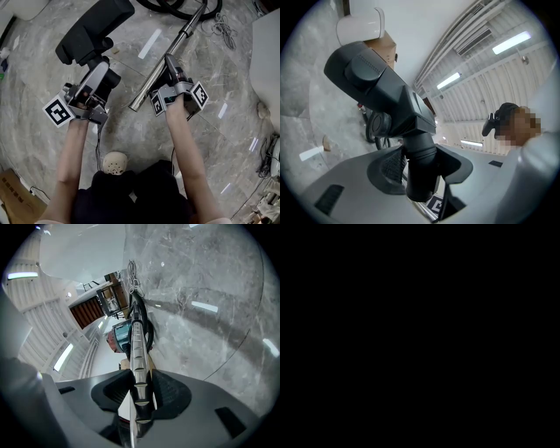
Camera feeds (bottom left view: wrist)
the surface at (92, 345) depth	3.18 m.
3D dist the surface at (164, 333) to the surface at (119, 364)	2.44 m.
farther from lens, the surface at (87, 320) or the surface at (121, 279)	The surface at (87, 320).
